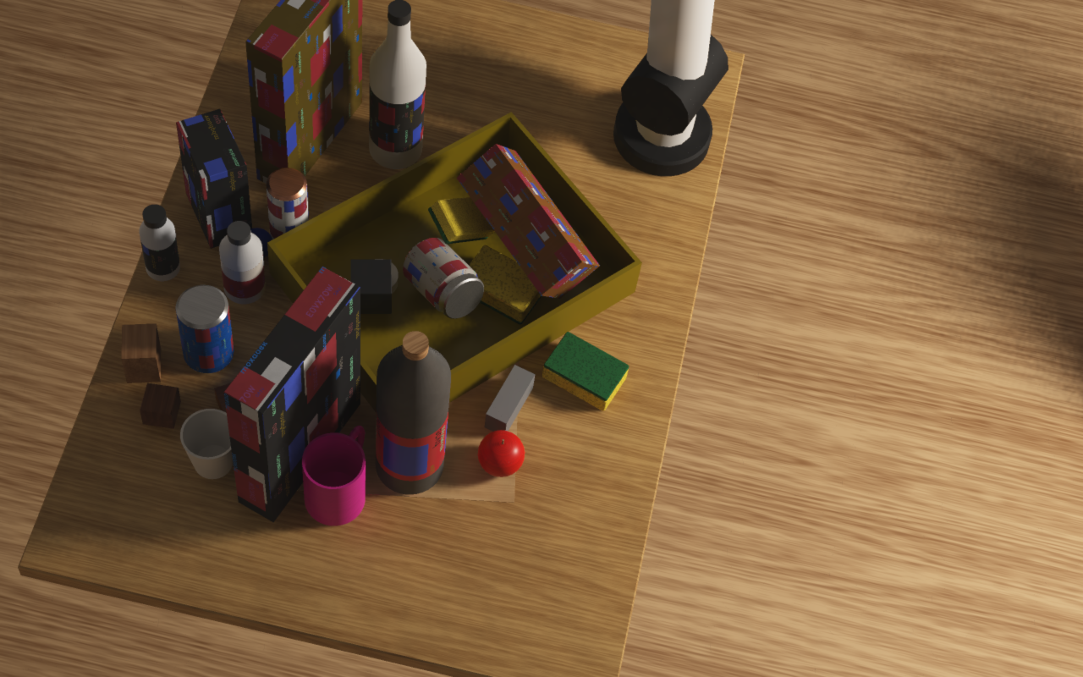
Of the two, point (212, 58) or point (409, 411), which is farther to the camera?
point (212, 58)

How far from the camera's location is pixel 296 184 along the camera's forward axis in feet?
7.99

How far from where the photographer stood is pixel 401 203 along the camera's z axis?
2.59 meters

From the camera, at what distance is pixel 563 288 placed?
246.1cm

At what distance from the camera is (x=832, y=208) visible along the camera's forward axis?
149.83 inches

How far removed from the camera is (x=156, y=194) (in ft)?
12.09

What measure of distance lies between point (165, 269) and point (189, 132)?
0.19 meters

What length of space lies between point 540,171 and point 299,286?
0.40m

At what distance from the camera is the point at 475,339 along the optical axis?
248.9cm

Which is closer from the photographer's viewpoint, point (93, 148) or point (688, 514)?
point (688, 514)

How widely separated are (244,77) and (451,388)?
1.997 feet

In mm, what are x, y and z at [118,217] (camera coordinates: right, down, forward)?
(-834, -237, 3649)

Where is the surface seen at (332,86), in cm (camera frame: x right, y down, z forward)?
(-28.6, -34.5, 253.8)

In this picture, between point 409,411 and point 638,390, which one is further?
point 638,390

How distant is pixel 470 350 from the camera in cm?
247.9

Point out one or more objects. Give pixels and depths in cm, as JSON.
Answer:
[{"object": "cup", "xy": [208, 443], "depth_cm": 237.1}, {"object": "mug", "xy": [335, 470], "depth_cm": 236.6}]

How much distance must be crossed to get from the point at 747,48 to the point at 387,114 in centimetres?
165.4

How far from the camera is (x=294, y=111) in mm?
2449
